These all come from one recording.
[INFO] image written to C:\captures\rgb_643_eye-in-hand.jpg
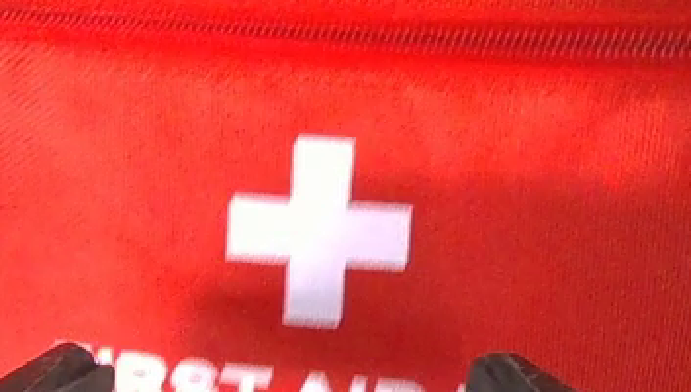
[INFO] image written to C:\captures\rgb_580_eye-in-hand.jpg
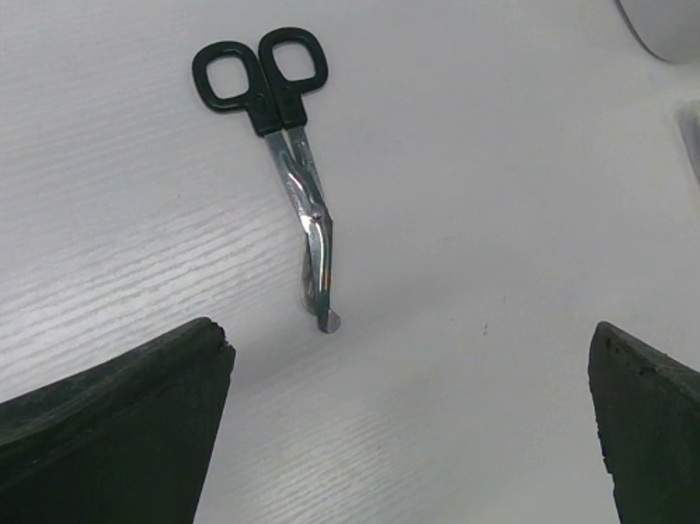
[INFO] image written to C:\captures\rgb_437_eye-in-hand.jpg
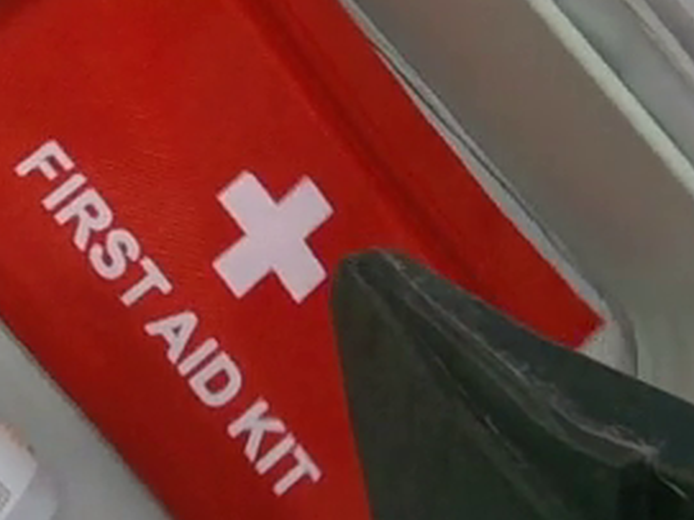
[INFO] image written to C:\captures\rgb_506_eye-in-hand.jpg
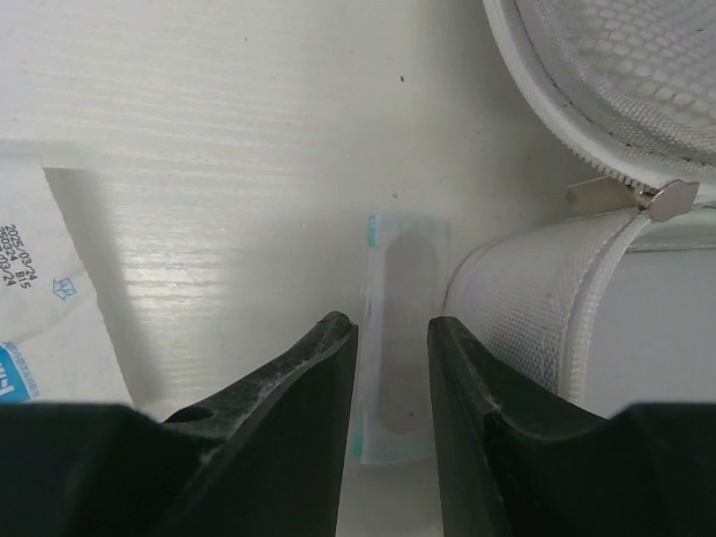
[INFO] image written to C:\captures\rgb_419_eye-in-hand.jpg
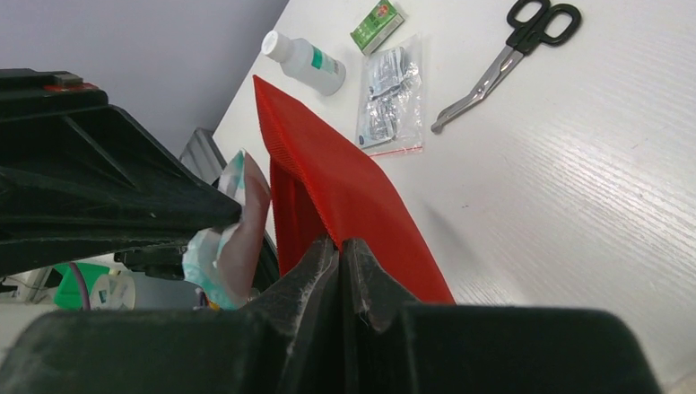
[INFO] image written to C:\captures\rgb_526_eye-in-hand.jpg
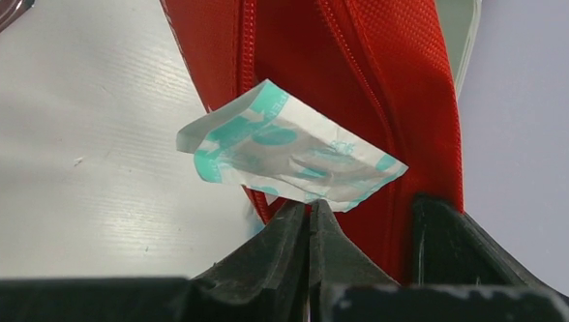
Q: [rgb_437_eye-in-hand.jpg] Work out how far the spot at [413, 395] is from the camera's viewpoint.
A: The depth is 4.8 inches.
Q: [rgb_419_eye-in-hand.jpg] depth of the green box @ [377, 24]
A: Close to 17.0 inches.
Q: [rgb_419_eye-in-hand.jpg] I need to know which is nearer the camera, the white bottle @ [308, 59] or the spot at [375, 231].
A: The spot at [375, 231] is closest.
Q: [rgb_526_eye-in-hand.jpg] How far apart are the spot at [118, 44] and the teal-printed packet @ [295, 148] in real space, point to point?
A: Estimated: 8.0 inches.
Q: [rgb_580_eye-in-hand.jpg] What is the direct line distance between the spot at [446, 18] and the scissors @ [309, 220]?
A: ~5.3 inches
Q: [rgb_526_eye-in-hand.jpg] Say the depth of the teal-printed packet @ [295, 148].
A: Roughly 4.9 inches.
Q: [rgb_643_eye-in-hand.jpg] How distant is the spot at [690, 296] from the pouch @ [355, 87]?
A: I'd say 3.0 inches.
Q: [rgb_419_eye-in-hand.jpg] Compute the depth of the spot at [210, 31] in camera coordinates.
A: Depth: 24.4 inches.
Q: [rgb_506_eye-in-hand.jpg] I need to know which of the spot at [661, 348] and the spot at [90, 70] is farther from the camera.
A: That would be the spot at [661, 348].
